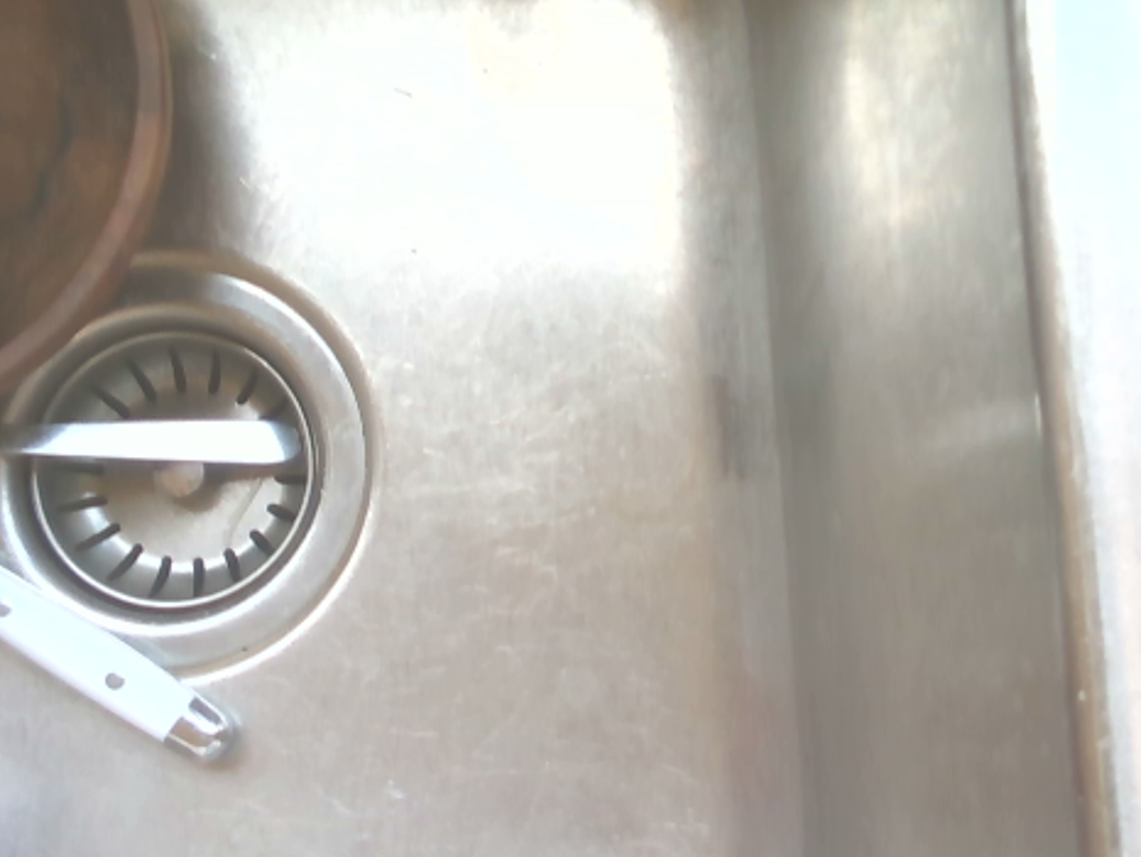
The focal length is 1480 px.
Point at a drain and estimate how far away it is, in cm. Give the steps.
Position in the image: (157, 539)
Opposite edges: (173, 334), (173, 610)
Apparent size = 610 - 334 = 276 px
Physical size ≈ 7.6 cm
Depth = focal length × physical size / apparent size = 1480 × 7.6 / 276 = 40.8 cm
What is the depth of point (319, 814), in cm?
39.7
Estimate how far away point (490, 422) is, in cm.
40.6
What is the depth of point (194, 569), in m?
0.408
